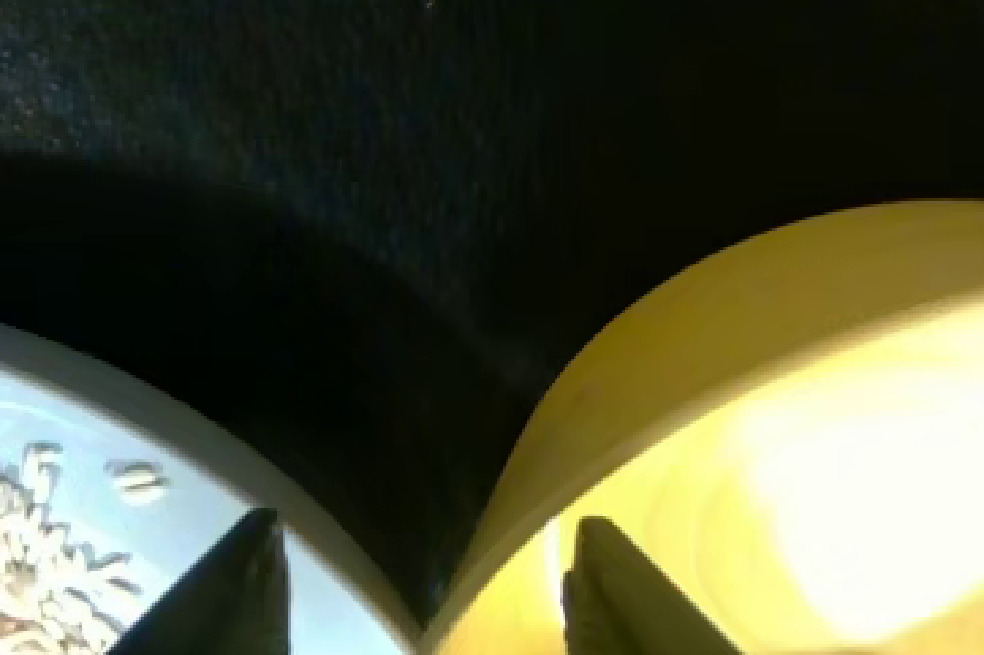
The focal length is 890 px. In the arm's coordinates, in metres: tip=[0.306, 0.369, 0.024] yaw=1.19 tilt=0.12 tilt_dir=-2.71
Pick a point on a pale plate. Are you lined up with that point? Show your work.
Pale plate: at (53, 398)
Going straight down, the gripper lands at: (440, 420)
Gap right in the image ~ -0.049 m
Gap up in the image ~ 0.006 m
Image right, in the arm's axes = (cos(yaw), sin(yaw)) = (cos(1.19), sin(1.19)) = (0.372, 0.928)
Image up, in the arm's axes = (-sin(yaw), cos(yaw)) = (-0.928, 0.372)
Move = gap right * image right + gap up * image up = -0.049 * (0.372, 0.928) + 0.006 * (-0.928, 0.372) = (-0.024, -0.043) m
Target = tip + move = (0.306, 0.369) + (-0.024, -0.043) = (0.282, 0.326) m
Length of the move = sqrt((-0.024)**2 + (-0.043)**2) = 0.049 m
Lined up (within 0.02 m)? 0.049 >= 0.02, so no
